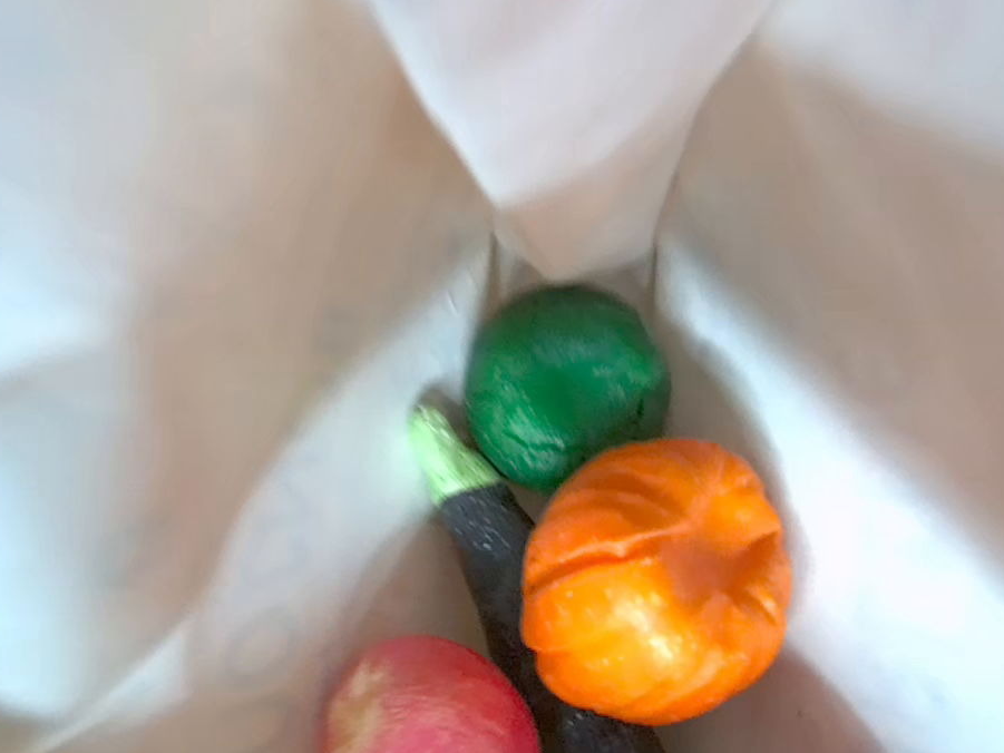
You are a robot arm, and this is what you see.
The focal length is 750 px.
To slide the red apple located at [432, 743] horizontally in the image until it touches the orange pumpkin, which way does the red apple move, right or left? right
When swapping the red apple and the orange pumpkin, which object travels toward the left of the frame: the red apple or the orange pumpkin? the orange pumpkin
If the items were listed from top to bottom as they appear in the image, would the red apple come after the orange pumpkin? yes
